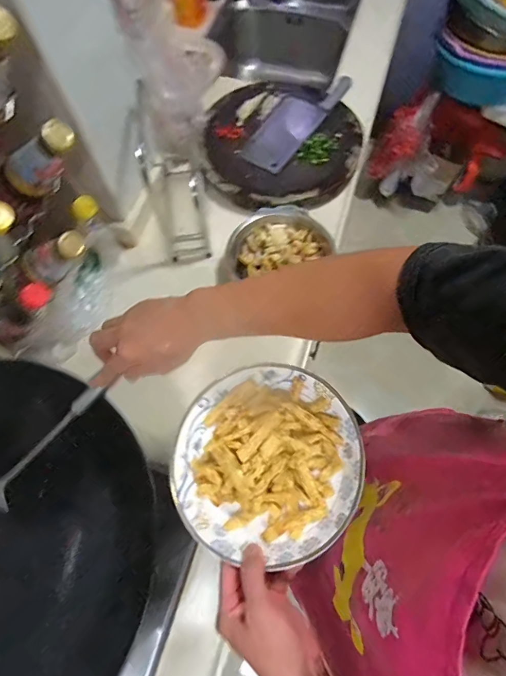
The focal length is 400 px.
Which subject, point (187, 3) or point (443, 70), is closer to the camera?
point (187, 3)

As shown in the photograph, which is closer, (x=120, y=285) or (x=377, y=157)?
(x=120, y=285)

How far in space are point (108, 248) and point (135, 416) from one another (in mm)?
348

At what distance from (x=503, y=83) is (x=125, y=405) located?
1.62 meters

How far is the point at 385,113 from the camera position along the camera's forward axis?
158.0 centimetres

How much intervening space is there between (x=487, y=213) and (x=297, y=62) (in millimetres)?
1075

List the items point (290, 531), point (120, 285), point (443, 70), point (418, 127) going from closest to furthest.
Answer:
1. point (290, 531)
2. point (120, 285)
3. point (443, 70)
4. point (418, 127)

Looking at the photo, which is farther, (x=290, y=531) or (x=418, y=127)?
(x=418, y=127)

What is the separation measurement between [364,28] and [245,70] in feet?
1.54

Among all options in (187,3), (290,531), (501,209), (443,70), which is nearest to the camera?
(290,531)

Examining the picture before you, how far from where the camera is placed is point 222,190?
2.779 feet

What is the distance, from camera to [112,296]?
2.603ft

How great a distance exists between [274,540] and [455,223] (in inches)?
73.04

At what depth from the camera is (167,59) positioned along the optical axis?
0.80m

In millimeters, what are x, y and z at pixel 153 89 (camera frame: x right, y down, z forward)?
(-191, -475, 772)

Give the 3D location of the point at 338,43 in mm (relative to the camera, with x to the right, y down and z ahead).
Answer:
(273, -935, 1276)

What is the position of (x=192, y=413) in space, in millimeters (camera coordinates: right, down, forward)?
(-73, 92, 477)

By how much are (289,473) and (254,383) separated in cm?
11.3

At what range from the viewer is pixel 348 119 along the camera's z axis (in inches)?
35.29

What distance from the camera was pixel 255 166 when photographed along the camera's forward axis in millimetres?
867

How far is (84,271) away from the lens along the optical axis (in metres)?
0.79

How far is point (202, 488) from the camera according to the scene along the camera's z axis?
17.98 inches

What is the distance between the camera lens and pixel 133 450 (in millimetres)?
653
